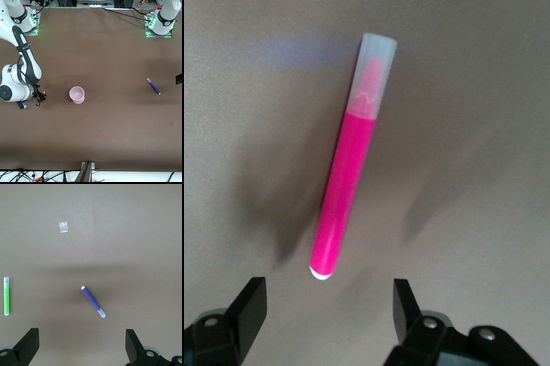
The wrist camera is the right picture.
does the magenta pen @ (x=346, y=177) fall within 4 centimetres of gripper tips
no
